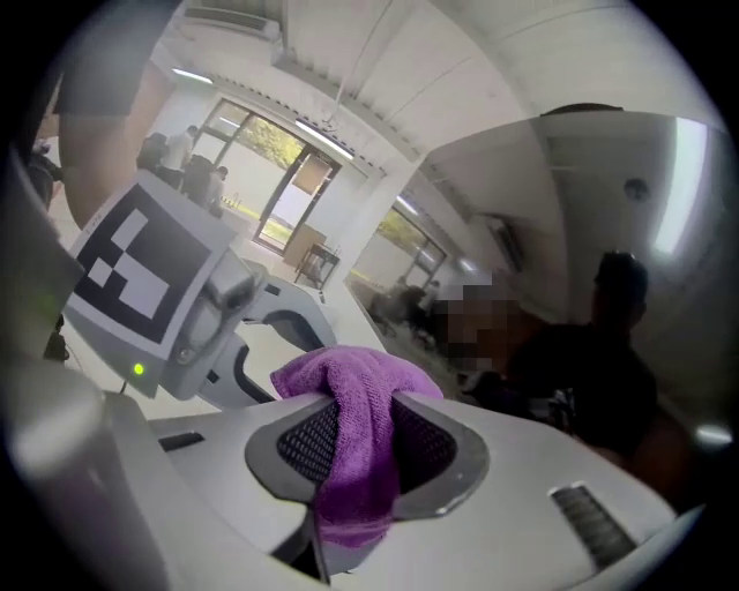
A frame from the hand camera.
Q: From the camera, how far is pixel (265, 164) in cm?
A: It's 305 cm away.
Q: How far into the scene is pixel (274, 234), counting from the camera in cm?
A: Approximately 372 cm.
Q: Pixel (355, 135) closer than pixel (334, 162)? Reply YES or NO.
A: YES.
Q: Find the distance between pixel (267, 248) and the camera. Answer in cm.
A: Looks like 365 cm.
Q: depth from camera for pixel (484, 292)
Answer in cm.
A: It's about 24 cm away.
